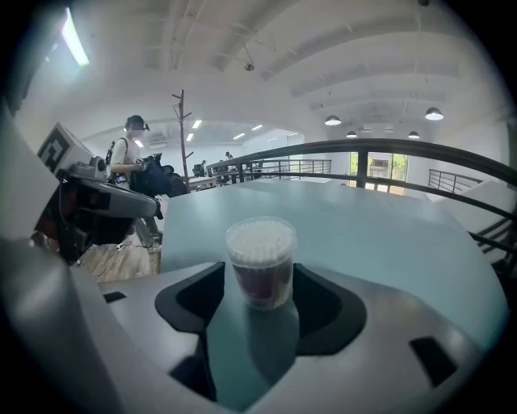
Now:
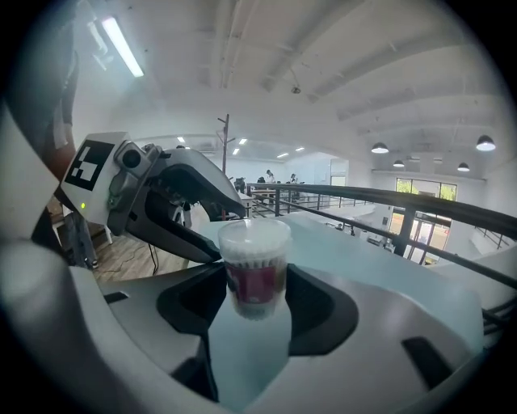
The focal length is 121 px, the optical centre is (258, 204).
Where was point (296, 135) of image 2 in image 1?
[252, 113]
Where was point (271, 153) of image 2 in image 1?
[227, 135]
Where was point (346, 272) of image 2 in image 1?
[318, 199]
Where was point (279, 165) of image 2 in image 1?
[237, 147]
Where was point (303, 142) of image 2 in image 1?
[258, 119]
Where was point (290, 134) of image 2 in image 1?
[245, 112]
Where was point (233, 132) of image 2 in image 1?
[186, 114]
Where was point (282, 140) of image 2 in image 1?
[237, 118]
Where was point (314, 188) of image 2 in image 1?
[275, 152]
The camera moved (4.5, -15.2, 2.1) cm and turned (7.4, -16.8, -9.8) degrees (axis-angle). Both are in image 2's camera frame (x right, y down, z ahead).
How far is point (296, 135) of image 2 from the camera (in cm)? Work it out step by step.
Match in image 1: (252, 113)
Lens distortion: too large to triangulate
Estimated depth: about 344.1 cm
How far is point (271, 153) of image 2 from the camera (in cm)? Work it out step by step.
Match in image 1: (227, 135)
Lens distortion: too large to triangulate
Estimated depth: about 536.8 cm
